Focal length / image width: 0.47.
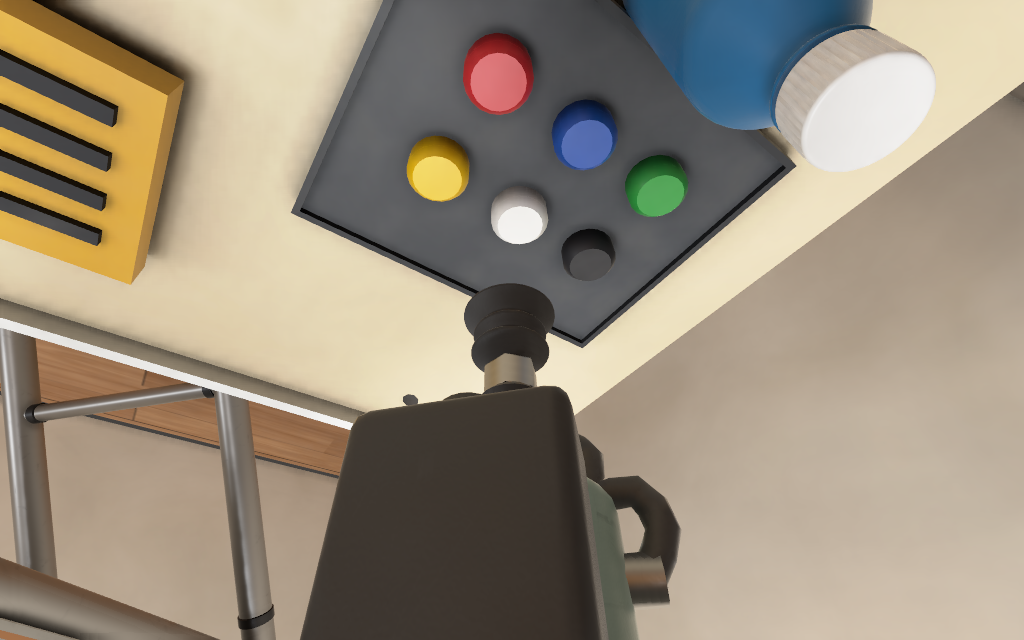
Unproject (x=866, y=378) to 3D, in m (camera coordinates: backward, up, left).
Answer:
(-0.899, -0.107, -0.648)

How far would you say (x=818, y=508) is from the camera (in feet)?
2.897

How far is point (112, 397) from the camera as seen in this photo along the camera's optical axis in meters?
0.891

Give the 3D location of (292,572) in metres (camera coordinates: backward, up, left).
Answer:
(-1.939, -0.995, 0.865)

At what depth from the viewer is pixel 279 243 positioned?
0.325 meters

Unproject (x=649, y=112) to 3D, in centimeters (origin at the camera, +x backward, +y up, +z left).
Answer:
(-26.0, 11.0, -7.3)

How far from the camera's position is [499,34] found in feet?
0.753

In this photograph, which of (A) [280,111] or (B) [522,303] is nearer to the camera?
(B) [522,303]

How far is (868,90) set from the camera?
10.7 centimetres

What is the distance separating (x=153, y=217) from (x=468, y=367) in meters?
0.242

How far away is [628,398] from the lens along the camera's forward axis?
1.403 metres

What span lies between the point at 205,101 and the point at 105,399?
0.893 meters

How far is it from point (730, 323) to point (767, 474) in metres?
0.373

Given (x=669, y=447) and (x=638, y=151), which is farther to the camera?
(x=669, y=447)

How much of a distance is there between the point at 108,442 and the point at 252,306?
6.689ft

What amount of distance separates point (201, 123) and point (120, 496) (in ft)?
6.838

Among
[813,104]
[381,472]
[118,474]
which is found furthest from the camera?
[118,474]

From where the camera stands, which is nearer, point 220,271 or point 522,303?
point 522,303

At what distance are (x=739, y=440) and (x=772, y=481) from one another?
0.368 feet

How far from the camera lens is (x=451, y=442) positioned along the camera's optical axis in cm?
6.3

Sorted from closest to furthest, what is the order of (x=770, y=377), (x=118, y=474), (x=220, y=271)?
(x=220, y=271) → (x=770, y=377) → (x=118, y=474)

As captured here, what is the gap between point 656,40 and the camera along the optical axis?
0.178 meters

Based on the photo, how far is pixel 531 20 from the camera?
22.8 cm
